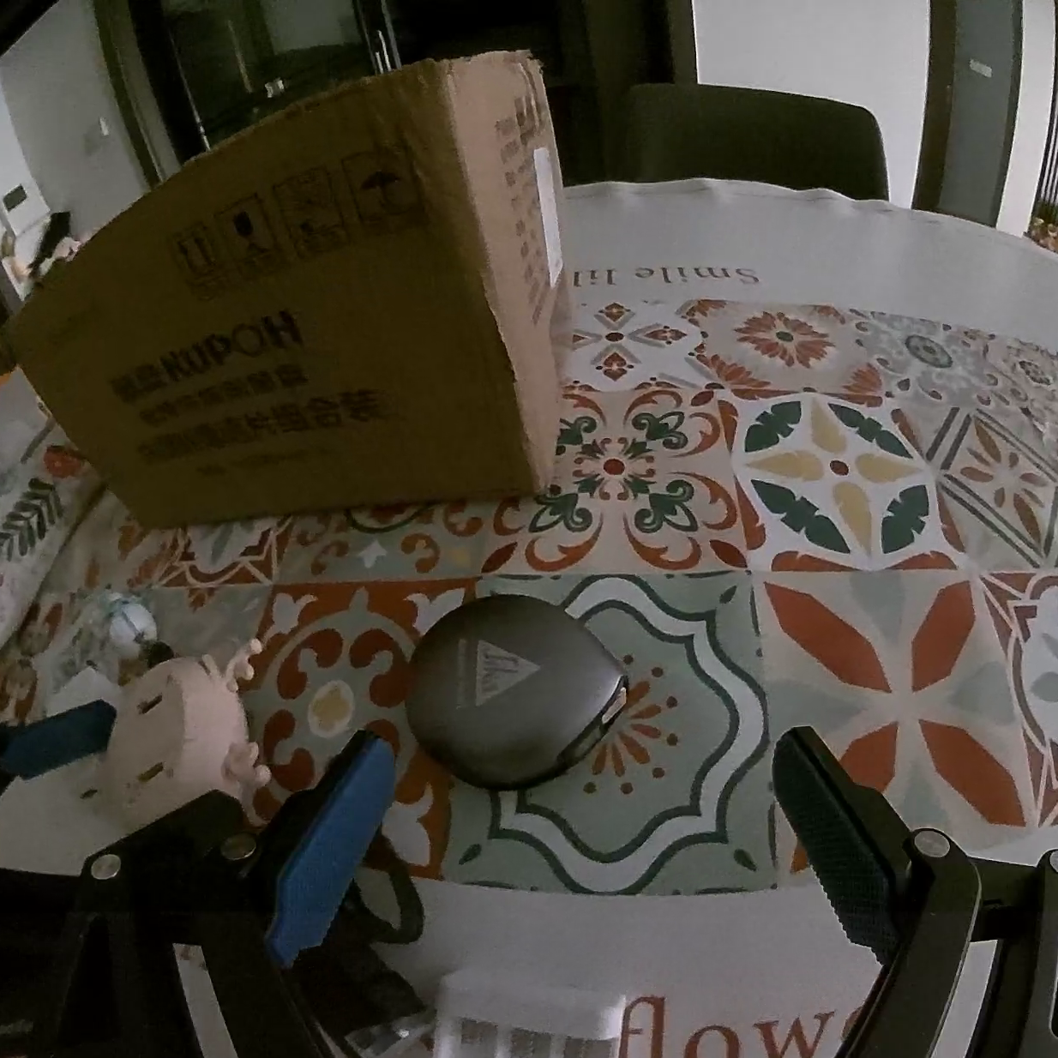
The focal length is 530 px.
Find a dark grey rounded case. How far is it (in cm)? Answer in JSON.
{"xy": [512, 691], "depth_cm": 12.9}
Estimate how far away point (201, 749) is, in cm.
11.8
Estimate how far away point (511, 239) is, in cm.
12.4
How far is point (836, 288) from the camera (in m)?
0.270
